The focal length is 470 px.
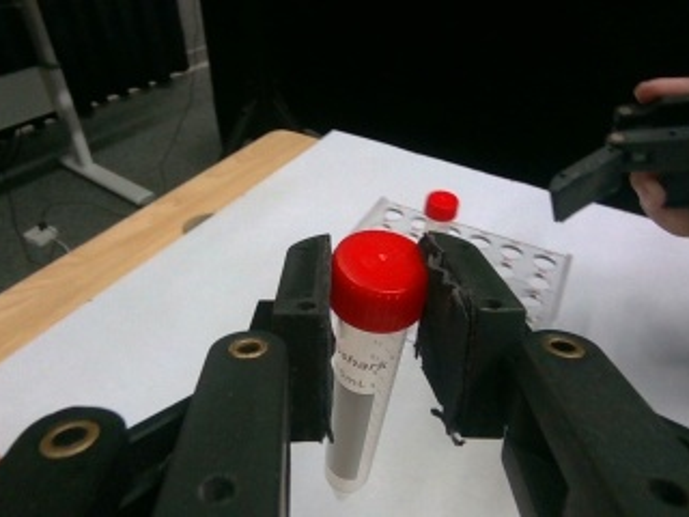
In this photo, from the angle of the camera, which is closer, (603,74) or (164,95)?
(603,74)

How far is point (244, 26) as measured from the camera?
4.439ft

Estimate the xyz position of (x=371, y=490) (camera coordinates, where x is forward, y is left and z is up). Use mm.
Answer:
(281, -16, -140)

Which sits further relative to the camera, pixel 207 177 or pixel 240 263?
pixel 207 177

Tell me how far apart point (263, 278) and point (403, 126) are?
916 mm

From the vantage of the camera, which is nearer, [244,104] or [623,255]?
[623,255]

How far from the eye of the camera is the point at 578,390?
0.063m

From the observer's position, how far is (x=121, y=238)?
0.489m

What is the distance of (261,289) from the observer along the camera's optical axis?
1.345ft

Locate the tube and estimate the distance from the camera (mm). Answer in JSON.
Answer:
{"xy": [367, 365], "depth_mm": 101}

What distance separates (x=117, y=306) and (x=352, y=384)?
1.106 ft

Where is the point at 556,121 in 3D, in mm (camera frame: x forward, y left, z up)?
(947, -426, 275)

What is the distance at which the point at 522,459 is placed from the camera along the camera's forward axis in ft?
0.240

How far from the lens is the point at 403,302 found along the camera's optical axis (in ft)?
0.292

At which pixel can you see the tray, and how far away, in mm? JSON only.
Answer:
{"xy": [511, 263], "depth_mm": 342}

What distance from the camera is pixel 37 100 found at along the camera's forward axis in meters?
1.529

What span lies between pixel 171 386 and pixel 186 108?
2.142 metres

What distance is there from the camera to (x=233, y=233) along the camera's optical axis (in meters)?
0.470

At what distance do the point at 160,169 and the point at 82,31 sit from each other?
78.2 centimetres
